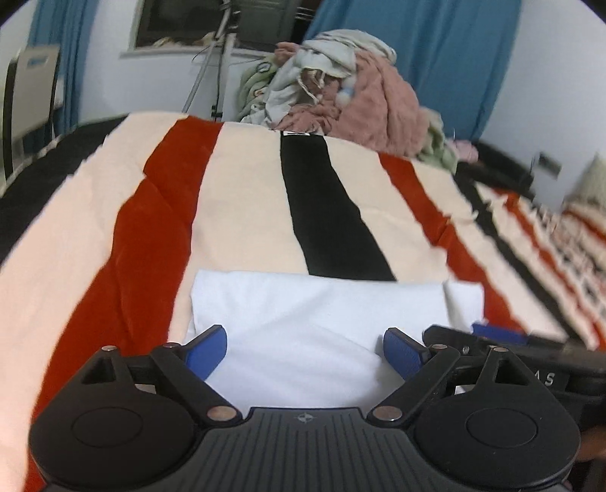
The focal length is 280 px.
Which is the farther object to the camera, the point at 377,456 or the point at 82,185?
the point at 82,185

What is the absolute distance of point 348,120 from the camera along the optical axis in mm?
960

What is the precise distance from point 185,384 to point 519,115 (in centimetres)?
214.0

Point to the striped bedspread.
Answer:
(242, 211)

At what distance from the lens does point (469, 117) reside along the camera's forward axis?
5.120 ft

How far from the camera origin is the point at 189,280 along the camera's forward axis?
20.6 centimetres

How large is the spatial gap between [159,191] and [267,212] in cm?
13.4

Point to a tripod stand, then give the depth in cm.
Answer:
(224, 66), 98.7 cm

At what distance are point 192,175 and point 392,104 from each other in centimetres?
99.9

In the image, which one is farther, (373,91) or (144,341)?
(373,91)

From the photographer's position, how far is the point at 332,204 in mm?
374

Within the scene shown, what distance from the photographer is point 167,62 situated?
111.3 cm

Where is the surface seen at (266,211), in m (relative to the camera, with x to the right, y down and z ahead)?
(-0.043, -0.062, 0.324)

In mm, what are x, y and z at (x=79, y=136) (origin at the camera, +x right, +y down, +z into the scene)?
(-386, -221, 333)

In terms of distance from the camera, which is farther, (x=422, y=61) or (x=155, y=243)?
(x=422, y=61)

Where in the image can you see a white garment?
[314,322]

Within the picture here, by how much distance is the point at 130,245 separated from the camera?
8.54 inches

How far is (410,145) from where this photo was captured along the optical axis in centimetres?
111.0

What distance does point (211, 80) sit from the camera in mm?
1104

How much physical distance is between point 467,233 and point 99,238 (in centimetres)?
54.6
